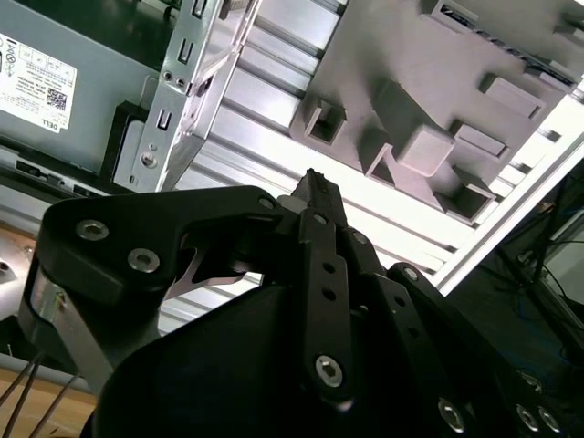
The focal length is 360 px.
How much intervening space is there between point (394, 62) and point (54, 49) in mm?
261

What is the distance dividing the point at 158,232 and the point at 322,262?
41 millimetres

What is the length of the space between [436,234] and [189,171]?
11.54 inches

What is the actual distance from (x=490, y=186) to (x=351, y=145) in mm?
162

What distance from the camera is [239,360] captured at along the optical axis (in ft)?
0.216

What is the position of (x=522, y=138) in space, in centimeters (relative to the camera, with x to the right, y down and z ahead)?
(22.8, -7.7, 35.3)

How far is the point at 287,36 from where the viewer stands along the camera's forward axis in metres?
0.321

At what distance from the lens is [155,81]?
0.193m

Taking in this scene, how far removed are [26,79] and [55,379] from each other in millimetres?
882

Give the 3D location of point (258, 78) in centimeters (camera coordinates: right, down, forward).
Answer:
(-3.0, -13.1, 34.0)

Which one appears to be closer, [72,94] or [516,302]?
[72,94]

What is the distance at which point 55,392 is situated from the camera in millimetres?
802

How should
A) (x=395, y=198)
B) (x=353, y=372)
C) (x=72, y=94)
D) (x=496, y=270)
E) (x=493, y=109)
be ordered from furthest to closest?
(x=496, y=270) → (x=395, y=198) → (x=493, y=109) → (x=72, y=94) → (x=353, y=372)

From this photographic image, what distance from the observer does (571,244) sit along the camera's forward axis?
1.245 meters

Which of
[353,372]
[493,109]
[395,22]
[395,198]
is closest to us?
[353,372]

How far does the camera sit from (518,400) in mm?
80

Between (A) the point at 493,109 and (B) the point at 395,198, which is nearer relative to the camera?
(A) the point at 493,109

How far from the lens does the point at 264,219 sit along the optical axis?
109 mm

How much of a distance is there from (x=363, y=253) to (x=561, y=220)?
1332 mm

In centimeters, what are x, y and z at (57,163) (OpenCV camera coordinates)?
(-14.1, -3.2, 21.6)

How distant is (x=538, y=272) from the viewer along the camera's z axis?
3.589ft

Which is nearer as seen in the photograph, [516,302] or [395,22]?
[395,22]

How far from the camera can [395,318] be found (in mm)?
85
